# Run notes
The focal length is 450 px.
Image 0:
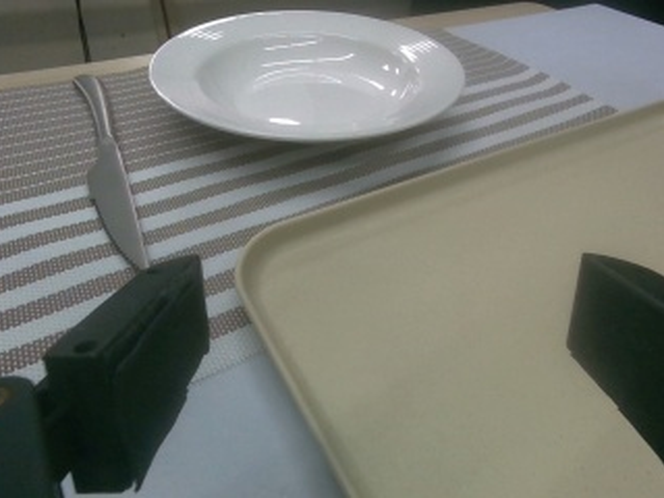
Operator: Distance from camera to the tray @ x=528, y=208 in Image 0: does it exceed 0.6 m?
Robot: No.
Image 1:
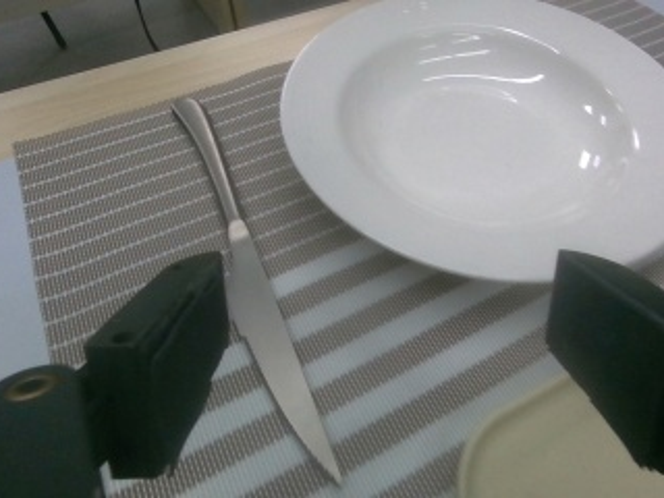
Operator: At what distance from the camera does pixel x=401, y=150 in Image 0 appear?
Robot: 0.291 m, roughly.
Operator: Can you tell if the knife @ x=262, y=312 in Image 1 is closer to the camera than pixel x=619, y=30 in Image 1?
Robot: Yes.
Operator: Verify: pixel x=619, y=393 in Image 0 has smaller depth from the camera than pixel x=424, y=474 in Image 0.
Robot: Yes.
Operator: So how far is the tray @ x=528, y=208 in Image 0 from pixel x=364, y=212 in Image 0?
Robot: They're about 0.094 m apart.
